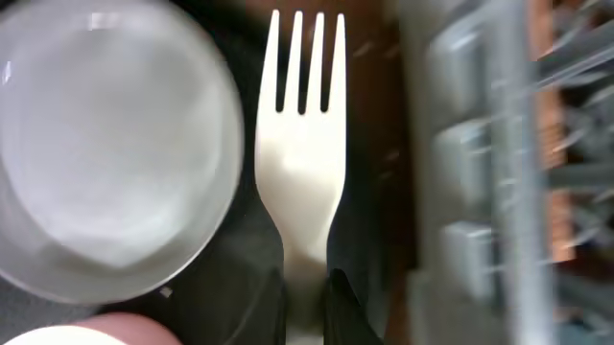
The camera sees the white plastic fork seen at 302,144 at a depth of 10.5 centimetres.
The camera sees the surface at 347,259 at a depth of 18.9 centimetres.
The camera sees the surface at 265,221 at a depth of 19.4 centimetres.
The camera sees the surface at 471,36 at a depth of 12.2 centimetres.
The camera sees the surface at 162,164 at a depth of 20.0 centimetres.
